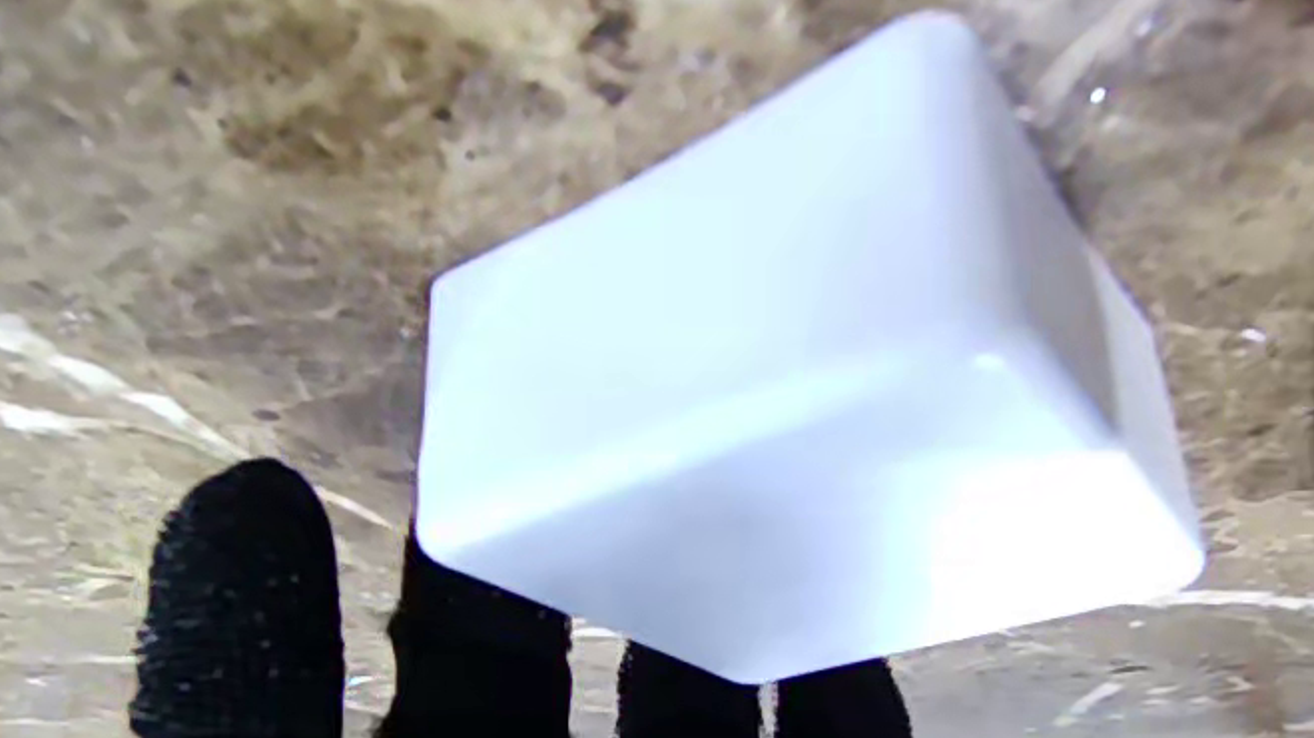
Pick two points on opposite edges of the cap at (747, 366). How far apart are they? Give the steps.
Physical size ~ 5.0 cm
Edge pixels: (639, 175), (907, 651)
Size in pixels = sqrt((907 - 639)**2 + (651 - 175)**2) = 546 px
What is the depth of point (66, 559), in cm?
16.8
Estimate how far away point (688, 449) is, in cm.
8.3
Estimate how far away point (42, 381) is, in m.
0.12
